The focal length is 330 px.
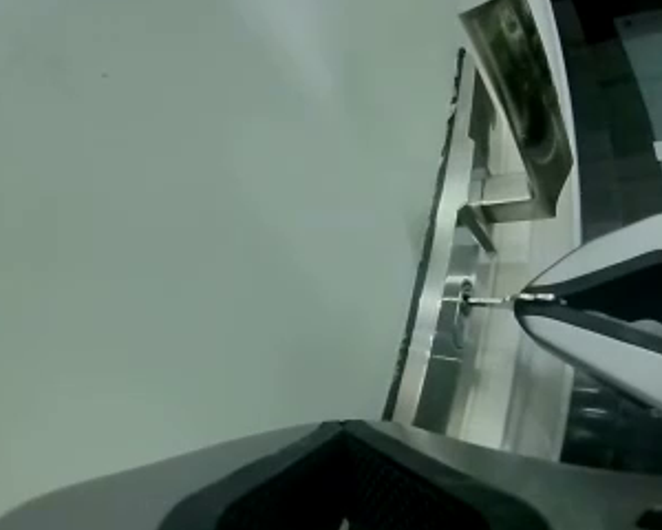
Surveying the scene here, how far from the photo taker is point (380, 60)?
0.485 feet

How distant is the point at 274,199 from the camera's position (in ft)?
0.338

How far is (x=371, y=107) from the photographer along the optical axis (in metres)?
0.141

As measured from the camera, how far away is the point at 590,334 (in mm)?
122

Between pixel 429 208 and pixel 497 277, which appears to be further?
pixel 497 277

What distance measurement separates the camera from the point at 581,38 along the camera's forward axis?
0.657 meters

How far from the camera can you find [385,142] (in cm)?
14.8

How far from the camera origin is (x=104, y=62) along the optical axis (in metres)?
0.065

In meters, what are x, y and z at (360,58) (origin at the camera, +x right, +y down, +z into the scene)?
(0.013, -0.094, 0.137)

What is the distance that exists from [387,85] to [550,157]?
0.290ft

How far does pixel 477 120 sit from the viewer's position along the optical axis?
0.687 feet

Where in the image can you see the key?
(495, 301)

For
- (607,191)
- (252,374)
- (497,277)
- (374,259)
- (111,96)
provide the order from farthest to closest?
(607,191), (497,277), (374,259), (252,374), (111,96)

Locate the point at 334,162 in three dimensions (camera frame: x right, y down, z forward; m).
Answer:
(0.001, -0.039, 0.123)

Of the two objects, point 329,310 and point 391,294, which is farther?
point 391,294

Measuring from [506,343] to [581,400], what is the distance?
0.309 metres

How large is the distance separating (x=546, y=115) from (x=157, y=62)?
0.150 meters

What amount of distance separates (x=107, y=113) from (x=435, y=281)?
15.1cm
